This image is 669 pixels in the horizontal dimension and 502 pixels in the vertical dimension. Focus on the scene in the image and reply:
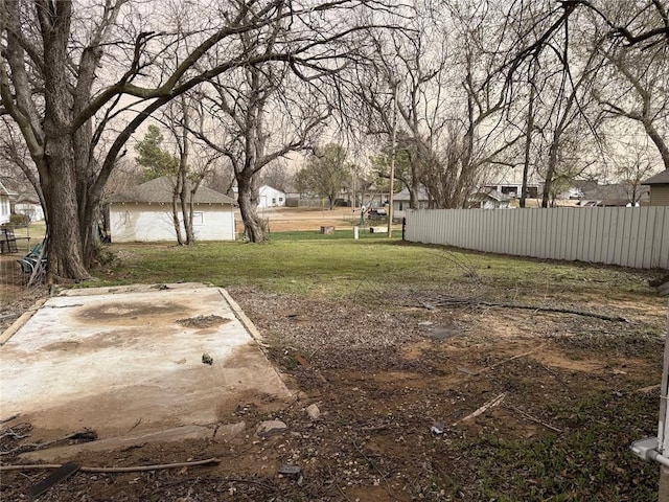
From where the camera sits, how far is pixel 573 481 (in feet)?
7.41

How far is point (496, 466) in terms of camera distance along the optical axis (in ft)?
7.95

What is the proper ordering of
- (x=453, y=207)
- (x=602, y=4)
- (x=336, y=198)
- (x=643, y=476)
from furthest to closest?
(x=336, y=198) → (x=453, y=207) → (x=602, y=4) → (x=643, y=476)

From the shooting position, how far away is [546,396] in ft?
10.8

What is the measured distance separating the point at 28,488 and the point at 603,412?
343cm

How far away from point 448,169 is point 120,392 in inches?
734

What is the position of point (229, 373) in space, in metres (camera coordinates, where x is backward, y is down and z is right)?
(-3.83, 1.07, -0.91)

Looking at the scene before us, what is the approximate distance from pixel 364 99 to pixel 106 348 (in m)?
5.36

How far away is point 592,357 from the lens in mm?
4180

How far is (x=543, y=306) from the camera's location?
6324mm

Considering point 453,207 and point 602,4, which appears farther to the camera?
point 453,207

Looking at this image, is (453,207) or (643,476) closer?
(643,476)

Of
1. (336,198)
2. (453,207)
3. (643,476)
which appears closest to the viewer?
(643,476)

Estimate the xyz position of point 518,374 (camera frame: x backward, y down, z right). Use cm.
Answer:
(-375, 105, 157)

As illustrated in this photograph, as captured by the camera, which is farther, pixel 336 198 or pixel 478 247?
pixel 336 198

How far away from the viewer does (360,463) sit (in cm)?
249

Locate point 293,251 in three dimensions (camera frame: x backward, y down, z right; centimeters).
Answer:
(-1622, 2, -152)

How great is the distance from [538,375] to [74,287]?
7.97 meters

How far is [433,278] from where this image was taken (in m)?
9.11

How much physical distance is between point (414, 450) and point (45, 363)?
3461mm

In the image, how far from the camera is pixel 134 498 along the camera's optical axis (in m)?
2.19

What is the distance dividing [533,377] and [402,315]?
7.95 feet

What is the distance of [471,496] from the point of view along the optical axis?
2.19m
